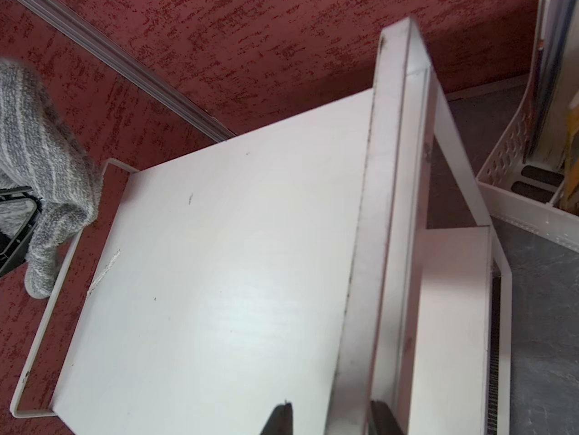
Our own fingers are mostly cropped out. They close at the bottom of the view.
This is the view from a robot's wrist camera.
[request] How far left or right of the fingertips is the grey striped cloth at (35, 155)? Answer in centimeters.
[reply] Left: 21.5 cm.
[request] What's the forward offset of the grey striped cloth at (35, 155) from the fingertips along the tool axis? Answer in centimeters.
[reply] Approx. 16.4 cm.
